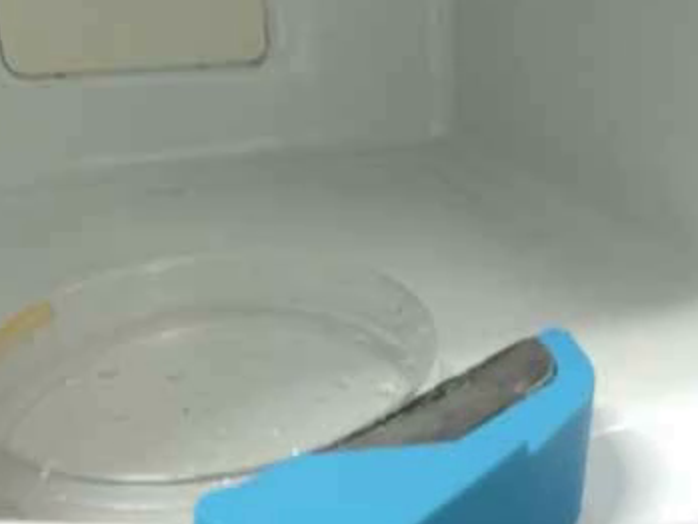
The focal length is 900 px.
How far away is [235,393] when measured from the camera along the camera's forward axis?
0.21 meters

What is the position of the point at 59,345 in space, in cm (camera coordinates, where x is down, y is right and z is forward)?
(2.0, -6.9, 22.6)

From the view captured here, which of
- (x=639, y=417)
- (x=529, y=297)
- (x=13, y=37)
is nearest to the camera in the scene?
(x=639, y=417)

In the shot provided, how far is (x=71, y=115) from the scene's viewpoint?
1.206ft

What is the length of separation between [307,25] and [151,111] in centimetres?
7.2

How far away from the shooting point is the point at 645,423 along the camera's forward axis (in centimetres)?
19.5

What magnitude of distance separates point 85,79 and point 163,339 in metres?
0.17

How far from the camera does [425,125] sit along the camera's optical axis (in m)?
0.40

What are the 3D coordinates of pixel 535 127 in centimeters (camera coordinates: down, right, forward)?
(-5.2, 7.2, 34.3)

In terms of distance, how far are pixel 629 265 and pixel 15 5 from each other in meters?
0.24

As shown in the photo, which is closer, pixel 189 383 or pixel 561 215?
pixel 189 383

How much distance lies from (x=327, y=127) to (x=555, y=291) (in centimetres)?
16.0

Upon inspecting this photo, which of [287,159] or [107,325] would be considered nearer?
[107,325]

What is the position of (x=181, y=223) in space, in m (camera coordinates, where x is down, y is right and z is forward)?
(-0.014, -0.059, 0.325)

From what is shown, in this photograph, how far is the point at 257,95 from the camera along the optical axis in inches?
14.83

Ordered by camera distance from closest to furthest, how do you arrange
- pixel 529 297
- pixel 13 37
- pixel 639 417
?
pixel 639 417
pixel 529 297
pixel 13 37

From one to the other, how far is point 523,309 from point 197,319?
89mm

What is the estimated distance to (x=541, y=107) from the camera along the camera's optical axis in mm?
336

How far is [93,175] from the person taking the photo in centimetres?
37.4

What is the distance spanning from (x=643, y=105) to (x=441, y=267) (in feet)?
0.27

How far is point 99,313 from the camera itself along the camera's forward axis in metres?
0.23

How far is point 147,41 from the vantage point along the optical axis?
36.1 centimetres

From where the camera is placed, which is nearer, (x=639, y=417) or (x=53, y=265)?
(x=639, y=417)
